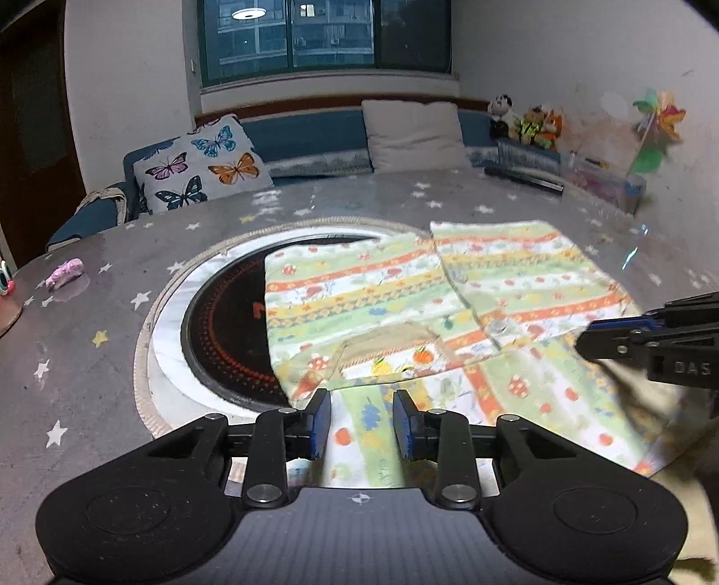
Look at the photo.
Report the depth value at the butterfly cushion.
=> Roughly 132.0cm
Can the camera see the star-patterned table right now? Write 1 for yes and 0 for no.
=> 1
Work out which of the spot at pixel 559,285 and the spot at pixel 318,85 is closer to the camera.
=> The spot at pixel 559,285
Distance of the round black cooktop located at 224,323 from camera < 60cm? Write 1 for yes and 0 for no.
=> 1
